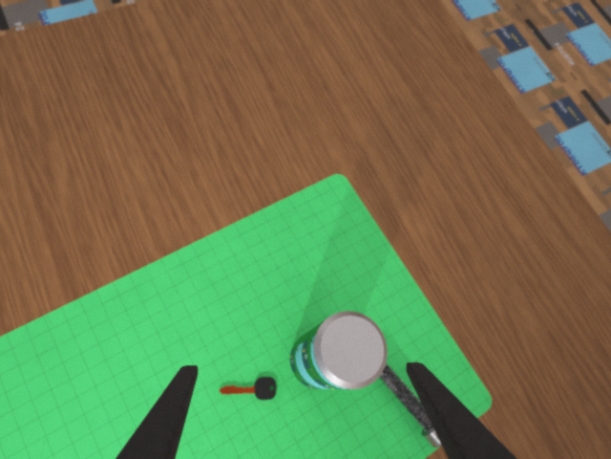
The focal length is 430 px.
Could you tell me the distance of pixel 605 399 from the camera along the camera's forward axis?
0.458 meters

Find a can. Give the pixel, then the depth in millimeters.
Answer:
(340,353), 294 millimeters

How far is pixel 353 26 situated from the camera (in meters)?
0.581

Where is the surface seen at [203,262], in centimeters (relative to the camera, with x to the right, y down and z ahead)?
(-10.5, 3.4, 43.5)

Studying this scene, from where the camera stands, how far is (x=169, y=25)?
0.531 meters

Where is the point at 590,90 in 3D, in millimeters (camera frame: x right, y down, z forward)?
(1035, -506, 1594)

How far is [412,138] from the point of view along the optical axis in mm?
533

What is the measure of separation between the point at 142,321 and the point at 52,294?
0.091 m

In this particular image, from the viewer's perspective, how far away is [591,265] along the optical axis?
512mm

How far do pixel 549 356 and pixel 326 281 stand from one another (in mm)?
250

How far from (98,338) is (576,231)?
0.544 meters

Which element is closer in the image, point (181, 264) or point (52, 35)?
point (181, 264)

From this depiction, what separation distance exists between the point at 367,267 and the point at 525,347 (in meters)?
0.187

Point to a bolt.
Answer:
(410, 404)

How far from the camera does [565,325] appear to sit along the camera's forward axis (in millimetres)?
479

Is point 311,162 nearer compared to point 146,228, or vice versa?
point 146,228

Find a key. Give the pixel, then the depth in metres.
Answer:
(258,388), 0.399 metres

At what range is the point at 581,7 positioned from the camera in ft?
5.733

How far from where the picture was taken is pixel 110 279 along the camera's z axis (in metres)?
0.413

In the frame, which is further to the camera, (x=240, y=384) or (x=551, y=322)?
(x=551, y=322)
